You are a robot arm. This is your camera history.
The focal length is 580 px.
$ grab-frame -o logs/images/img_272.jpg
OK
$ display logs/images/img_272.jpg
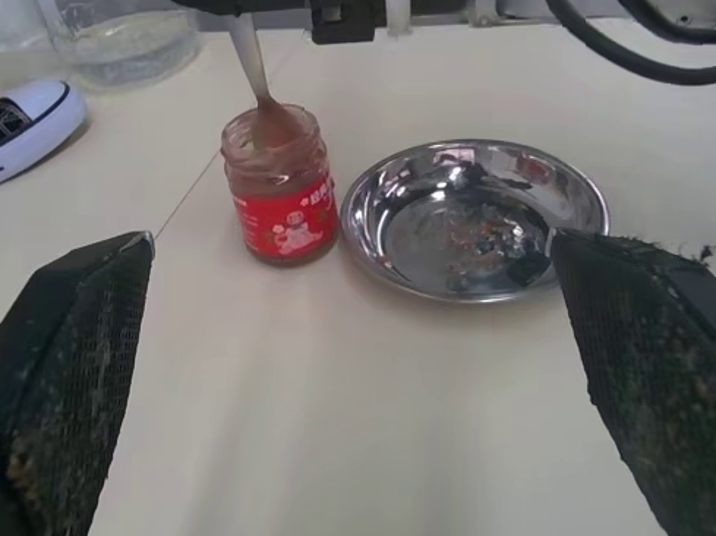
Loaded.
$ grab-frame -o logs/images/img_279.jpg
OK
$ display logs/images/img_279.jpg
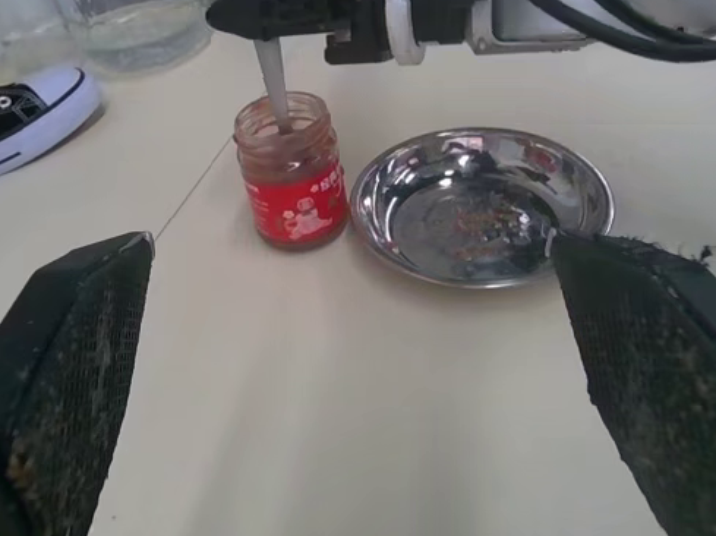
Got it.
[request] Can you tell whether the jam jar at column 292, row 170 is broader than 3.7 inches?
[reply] nope
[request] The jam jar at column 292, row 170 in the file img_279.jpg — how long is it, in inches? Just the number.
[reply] 3.2
